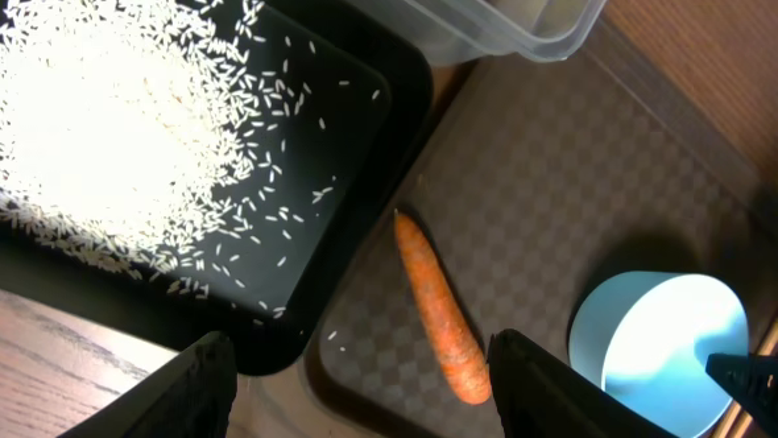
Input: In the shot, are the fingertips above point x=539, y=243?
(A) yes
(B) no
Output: B
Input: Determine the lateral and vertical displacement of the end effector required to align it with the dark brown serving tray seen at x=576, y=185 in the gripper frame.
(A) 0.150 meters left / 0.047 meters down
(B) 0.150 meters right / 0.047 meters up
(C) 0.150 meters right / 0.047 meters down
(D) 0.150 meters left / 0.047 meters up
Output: C
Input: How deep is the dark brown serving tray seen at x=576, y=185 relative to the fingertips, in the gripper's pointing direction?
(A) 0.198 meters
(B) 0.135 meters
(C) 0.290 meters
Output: A
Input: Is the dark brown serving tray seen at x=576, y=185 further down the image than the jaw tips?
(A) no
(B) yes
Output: A
